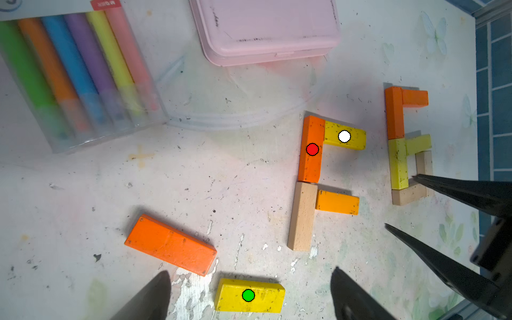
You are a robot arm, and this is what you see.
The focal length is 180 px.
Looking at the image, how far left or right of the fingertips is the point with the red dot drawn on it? right 8.8 cm
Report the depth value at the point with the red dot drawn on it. approximately 25.4 cm
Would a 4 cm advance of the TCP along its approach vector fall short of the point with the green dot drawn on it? yes
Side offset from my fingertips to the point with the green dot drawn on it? left 0.2 cm
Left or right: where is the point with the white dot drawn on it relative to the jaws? right
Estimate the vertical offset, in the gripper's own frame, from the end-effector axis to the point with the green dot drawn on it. down 13.8 cm
